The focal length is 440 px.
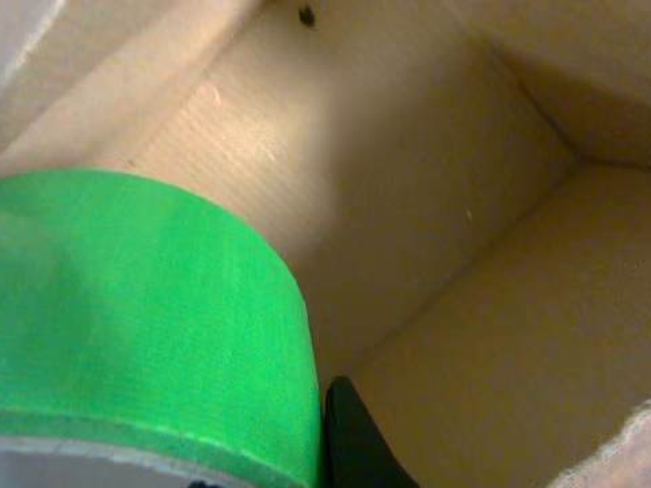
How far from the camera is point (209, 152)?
6.83 inches

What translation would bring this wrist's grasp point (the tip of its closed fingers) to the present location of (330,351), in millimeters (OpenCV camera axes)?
(6, 16, 108)

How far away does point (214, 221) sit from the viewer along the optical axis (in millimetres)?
84

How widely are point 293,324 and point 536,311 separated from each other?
0.098m

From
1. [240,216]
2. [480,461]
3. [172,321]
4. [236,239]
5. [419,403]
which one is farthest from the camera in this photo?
[240,216]

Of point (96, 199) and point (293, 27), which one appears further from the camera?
point (293, 27)

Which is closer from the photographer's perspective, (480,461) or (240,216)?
(480,461)

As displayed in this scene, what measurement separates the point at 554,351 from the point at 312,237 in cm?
9.8

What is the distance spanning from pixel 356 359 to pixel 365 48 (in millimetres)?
134

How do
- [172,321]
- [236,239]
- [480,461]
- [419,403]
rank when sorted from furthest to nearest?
1. [419,403]
2. [480,461]
3. [236,239]
4. [172,321]

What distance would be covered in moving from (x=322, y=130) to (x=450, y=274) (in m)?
0.084

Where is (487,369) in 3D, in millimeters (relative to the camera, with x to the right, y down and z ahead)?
(53, 41, 146)

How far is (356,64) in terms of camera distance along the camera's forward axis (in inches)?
6.62

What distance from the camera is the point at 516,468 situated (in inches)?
4.50

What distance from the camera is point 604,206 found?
0.155 metres

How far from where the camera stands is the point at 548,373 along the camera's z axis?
0.127 meters

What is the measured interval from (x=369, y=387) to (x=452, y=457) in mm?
61

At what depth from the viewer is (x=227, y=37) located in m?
0.156

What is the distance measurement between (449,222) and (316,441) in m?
0.134

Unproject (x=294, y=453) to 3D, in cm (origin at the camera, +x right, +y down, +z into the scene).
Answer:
(-0.5, 3.1, 6.4)

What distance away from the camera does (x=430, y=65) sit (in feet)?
0.558

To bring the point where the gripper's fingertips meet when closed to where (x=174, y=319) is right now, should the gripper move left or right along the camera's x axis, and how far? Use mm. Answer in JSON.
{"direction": "left", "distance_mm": 18}

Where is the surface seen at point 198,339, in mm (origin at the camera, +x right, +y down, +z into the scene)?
(-19, 14, 63)

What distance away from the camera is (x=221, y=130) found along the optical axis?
0.172m

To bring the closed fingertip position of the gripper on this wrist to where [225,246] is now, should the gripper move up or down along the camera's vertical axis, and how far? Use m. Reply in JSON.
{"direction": "up", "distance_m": 0.034}

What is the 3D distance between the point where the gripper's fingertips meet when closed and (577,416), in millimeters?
70
